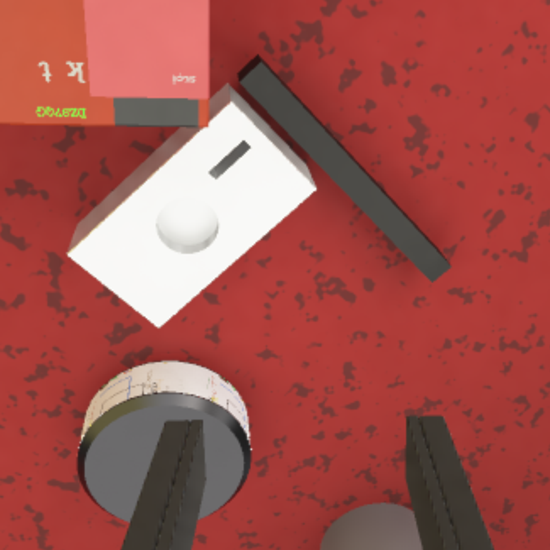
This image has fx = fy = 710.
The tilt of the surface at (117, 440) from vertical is 90°.
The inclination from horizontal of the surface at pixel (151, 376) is 90°.
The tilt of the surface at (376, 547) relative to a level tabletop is 84°.
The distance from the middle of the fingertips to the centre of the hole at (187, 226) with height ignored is 0.04 meters.
